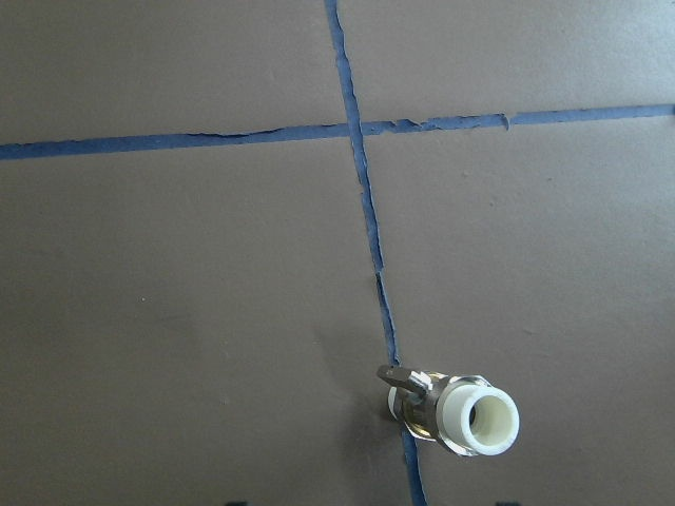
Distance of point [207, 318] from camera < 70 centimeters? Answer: Yes
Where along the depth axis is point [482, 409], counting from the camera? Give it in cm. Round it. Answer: 26 centimeters.
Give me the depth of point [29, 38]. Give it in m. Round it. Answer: 0.31 meters.
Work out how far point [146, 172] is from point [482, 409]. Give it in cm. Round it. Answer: About 25 centimeters apart.
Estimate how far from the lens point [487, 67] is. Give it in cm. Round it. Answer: I'd say 39 centimeters.
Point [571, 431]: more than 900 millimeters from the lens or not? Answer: No
